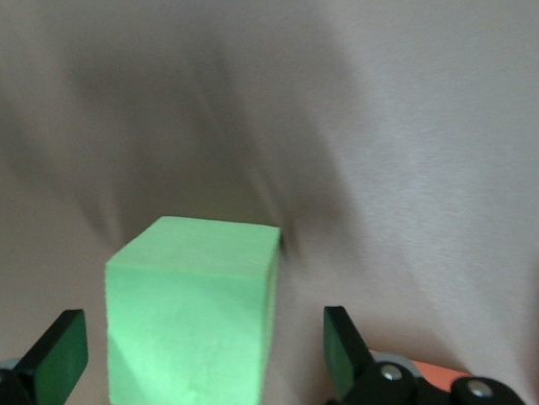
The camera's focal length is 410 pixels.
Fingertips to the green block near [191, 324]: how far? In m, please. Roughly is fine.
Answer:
0.03 m.
